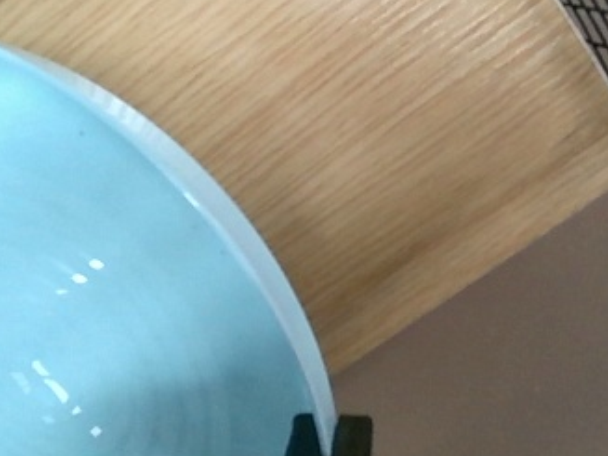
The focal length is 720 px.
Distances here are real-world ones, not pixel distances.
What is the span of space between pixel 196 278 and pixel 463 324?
247 millimetres

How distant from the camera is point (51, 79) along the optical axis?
154 millimetres

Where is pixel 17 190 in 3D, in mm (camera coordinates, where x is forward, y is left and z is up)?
(185, 70, 9)

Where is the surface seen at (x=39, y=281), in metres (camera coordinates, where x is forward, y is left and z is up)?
(0.196, 0.068, -0.014)

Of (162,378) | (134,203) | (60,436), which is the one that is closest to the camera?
(134,203)

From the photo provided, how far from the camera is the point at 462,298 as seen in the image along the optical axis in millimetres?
386

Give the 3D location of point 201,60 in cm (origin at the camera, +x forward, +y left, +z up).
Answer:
(19.4, 2.7, 4.5)

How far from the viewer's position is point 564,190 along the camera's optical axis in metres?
0.198

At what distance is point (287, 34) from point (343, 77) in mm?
18

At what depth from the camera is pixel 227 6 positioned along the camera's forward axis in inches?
7.41

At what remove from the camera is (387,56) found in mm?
189

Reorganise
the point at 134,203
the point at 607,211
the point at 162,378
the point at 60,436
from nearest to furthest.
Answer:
the point at 134,203, the point at 162,378, the point at 60,436, the point at 607,211

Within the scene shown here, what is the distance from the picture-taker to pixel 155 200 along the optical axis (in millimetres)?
170

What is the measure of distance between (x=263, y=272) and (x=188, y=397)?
54 mm

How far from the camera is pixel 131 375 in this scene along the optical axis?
19.8 cm

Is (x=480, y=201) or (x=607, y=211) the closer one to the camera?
(x=480, y=201)

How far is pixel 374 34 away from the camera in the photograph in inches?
7.38

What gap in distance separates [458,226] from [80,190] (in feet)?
0.331

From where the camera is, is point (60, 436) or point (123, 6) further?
point (60, 436)

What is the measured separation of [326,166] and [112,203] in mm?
58

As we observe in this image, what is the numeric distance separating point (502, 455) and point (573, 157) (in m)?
0.273

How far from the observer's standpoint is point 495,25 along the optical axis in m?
0.184

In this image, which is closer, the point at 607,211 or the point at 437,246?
the point at 437,246
